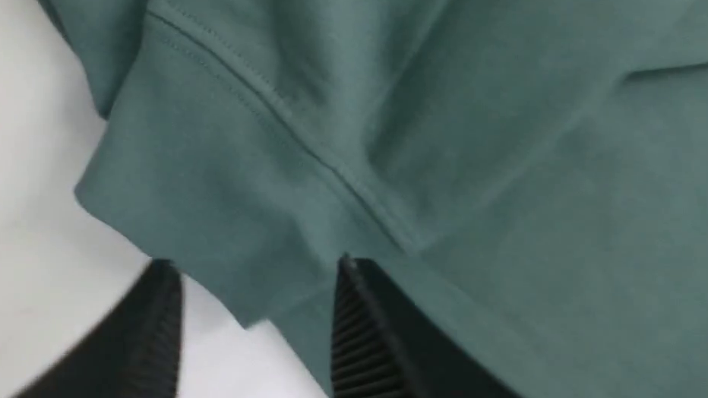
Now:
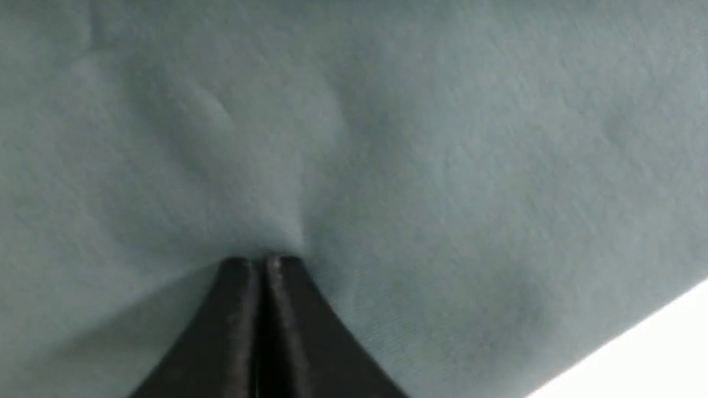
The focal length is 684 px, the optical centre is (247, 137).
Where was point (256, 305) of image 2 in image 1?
on the gripper
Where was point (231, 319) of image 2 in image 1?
on the gripper
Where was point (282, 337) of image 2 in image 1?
on the gripper
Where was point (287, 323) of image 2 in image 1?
on the gripper
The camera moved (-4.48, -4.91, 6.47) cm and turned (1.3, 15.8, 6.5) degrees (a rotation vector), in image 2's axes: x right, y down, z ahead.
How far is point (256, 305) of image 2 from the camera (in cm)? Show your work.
In image 1: it moves with the camera, so can't triangulate
Depth ≈ 9.9 cm
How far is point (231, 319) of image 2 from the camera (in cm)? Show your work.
In image 1: it moves with the camera, so can't triangulate
Depth ≈ 9.2 cm
